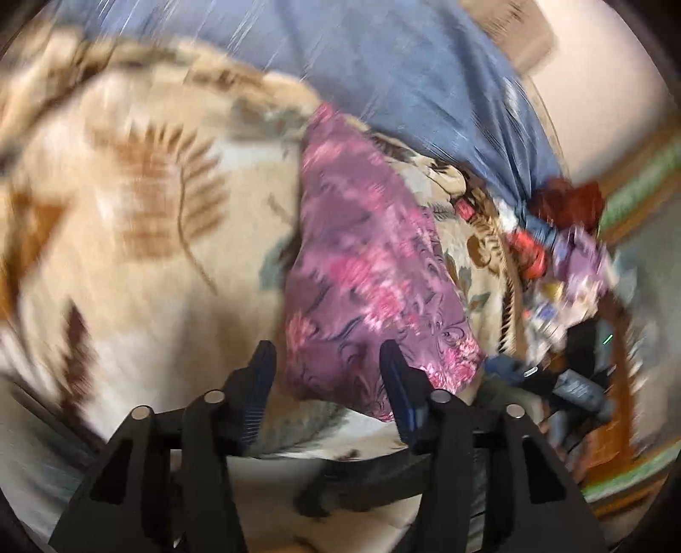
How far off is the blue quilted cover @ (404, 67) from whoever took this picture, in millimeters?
It's 377 millimeters away.
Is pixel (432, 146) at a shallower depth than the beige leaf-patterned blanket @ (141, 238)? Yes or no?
No.
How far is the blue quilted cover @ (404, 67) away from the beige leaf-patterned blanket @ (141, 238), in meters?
Roughly 0.532 meters.
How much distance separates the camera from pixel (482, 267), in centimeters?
The depth is 43.1 centimeters.
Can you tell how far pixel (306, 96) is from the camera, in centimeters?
I'd say 36.3 centimeters.
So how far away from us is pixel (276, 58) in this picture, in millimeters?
Its depth is about 319 millimeters.
